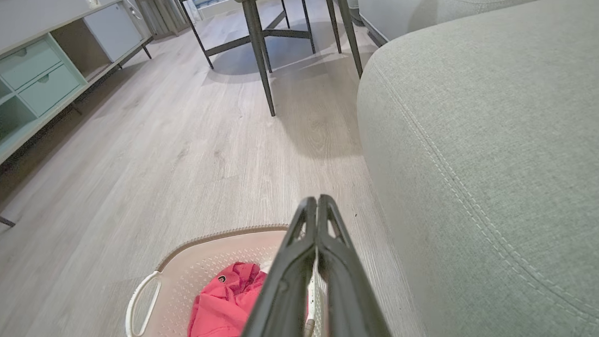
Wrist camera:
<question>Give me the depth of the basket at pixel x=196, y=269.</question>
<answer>Roughly 54 centimeters</answer>
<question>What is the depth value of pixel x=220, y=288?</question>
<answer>Roughly 50 centimeters</answer>
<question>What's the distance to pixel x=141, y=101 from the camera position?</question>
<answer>Roughly 165 centimeters</answer>
